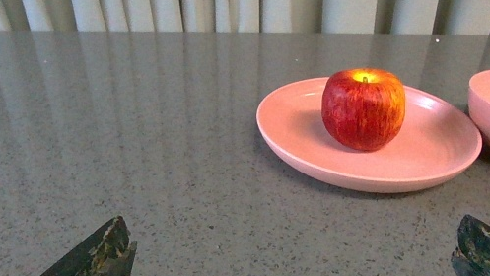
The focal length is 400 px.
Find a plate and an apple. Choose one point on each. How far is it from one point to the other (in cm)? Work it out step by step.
Plate: at (436, 145), depth ≈ 35.8 cm
Apple: at (362, 99), depth ≈ 31.2 cm
Offset in the image plane ≈ 8.9 cm
Depth offset = 35.8 − 31.2 = 4.6 cm
Distance = √(offset in the image plane² + depth offset²) = √(8.9² + 4.6²) = 10.0 cm
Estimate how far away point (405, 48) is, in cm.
64.6
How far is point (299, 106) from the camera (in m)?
0.415
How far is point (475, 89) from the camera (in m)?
0.345
